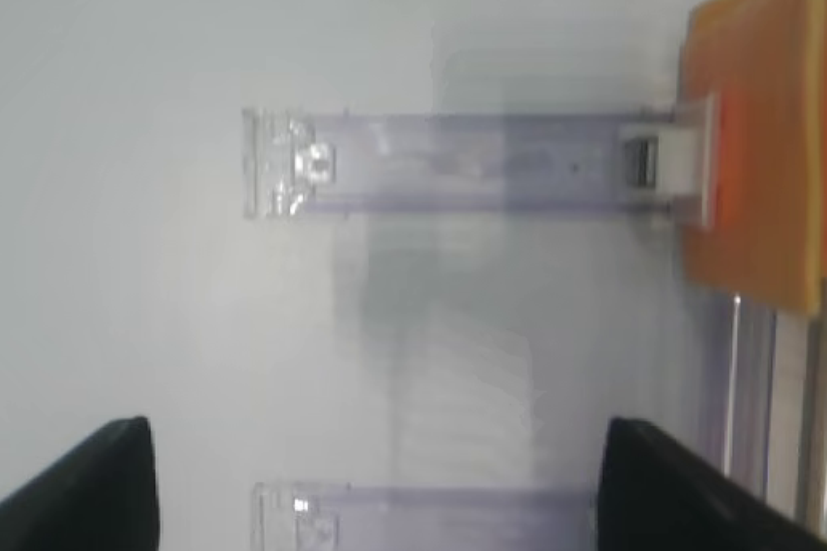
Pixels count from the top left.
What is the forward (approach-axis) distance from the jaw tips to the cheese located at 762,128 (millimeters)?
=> ~104 millimeters
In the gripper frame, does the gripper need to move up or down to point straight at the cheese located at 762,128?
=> up
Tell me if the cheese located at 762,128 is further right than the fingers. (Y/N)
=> Y
